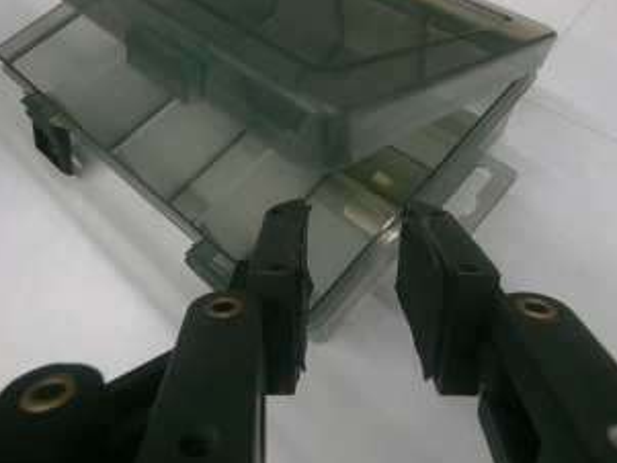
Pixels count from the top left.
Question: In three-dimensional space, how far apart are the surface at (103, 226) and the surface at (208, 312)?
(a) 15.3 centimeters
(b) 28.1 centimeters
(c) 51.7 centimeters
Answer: (a) 15.3 centimeters

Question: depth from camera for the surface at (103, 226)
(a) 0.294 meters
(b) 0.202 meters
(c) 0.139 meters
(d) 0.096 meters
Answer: (b) 0.202 meters

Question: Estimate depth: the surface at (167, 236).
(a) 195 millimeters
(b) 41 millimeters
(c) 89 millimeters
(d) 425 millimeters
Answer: (a) 195 millimeters

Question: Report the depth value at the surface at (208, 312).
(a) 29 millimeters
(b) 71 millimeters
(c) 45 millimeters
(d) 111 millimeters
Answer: (b) 71 millimeters

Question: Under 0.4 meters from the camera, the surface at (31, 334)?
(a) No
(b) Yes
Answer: (b) Yes

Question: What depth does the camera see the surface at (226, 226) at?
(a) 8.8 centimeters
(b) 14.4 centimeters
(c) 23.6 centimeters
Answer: (b) 14.4 centimeters

